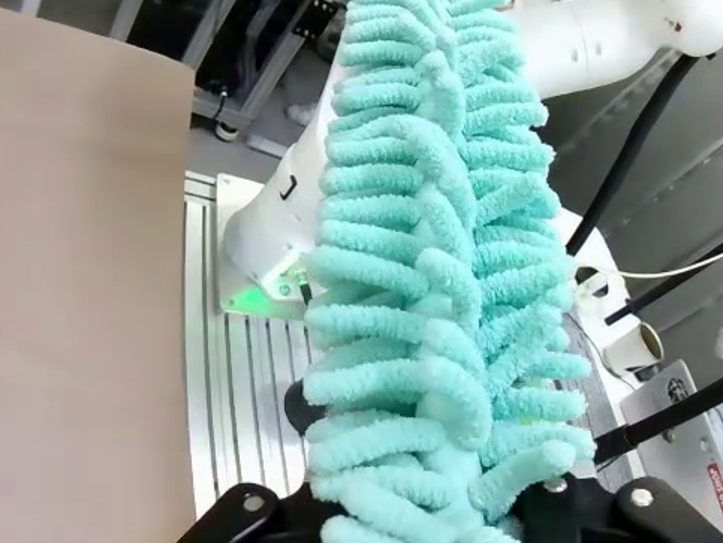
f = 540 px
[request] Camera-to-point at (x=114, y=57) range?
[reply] About 0.710 meters from the camera.
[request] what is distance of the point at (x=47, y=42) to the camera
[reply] Roughly 0.635 meters.
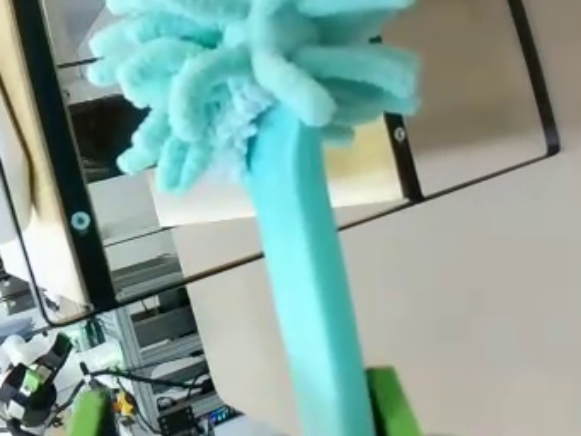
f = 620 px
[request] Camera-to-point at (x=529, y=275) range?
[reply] About 0.502 meters from the camera.
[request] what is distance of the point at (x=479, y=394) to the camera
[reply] Roughly 0.599 meters.
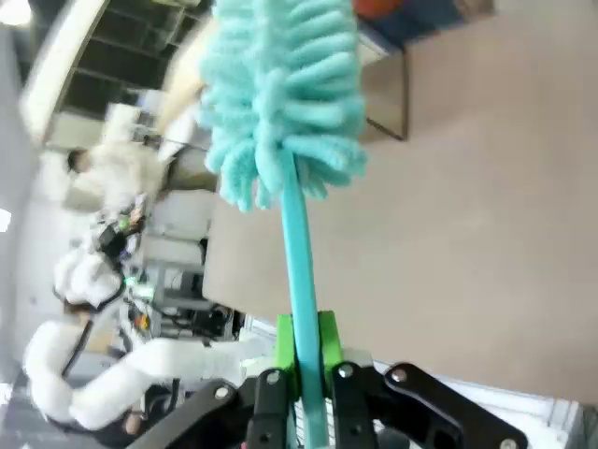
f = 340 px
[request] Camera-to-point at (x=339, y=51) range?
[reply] About 0.123 meters from the camera.
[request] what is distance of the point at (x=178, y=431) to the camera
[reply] Roughly 0.081 meters.
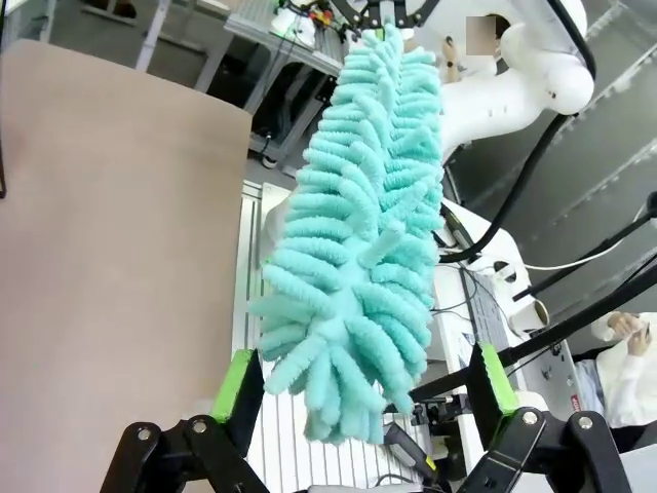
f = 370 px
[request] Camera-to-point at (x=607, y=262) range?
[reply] About 1.926 meters from the camera.
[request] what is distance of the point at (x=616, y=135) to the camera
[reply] Roughly 1.843 meters.
